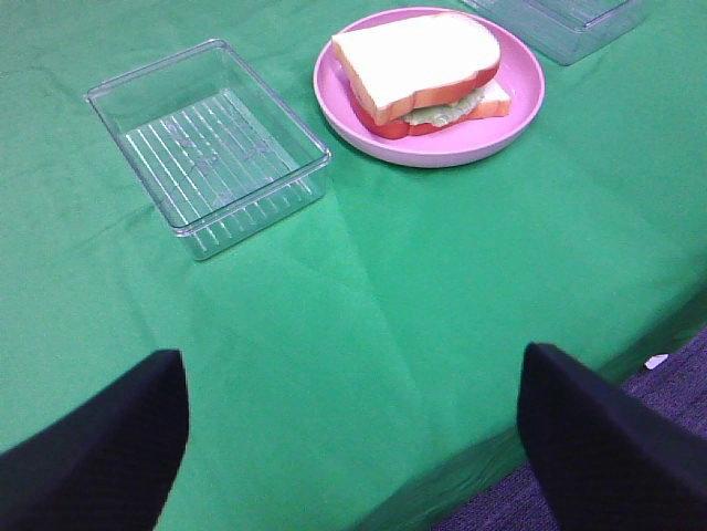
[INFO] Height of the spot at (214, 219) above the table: 4.4 cm
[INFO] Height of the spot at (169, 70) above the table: 3.9 cm
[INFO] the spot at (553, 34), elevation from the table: 2.3 cm
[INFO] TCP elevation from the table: 23.6 cm
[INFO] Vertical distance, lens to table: 35.2 cm
